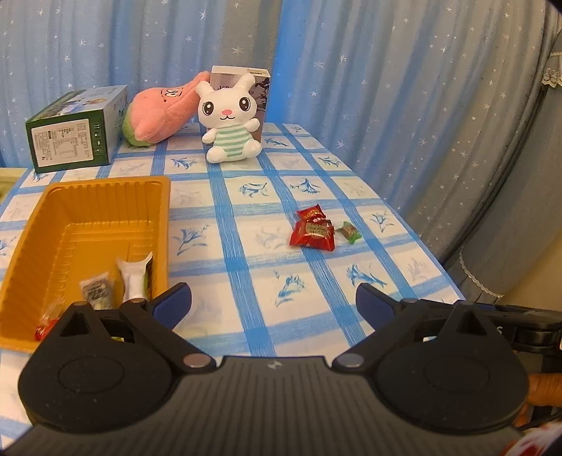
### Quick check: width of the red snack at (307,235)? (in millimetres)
Something like 37mm.

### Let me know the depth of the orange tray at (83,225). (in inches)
It's 13.2in away.

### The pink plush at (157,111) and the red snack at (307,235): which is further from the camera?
I think the pink plush.

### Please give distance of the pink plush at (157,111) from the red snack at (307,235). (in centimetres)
roughly 41.8cm

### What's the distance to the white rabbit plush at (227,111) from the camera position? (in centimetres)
Maybe 48.4cm.

